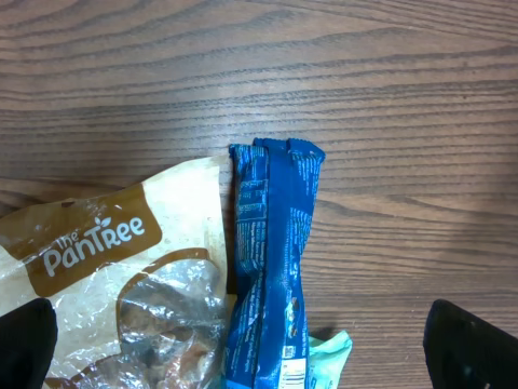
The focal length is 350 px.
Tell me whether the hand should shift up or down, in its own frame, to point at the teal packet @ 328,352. down
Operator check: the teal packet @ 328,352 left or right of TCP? right
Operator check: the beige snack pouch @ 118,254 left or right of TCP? left
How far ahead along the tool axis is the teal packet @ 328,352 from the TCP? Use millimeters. 94
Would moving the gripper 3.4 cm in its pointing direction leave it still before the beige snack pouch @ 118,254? Yes.
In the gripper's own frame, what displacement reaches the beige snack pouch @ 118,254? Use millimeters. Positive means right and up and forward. (-62, -37, 82)
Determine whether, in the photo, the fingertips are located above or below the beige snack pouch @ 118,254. Below.
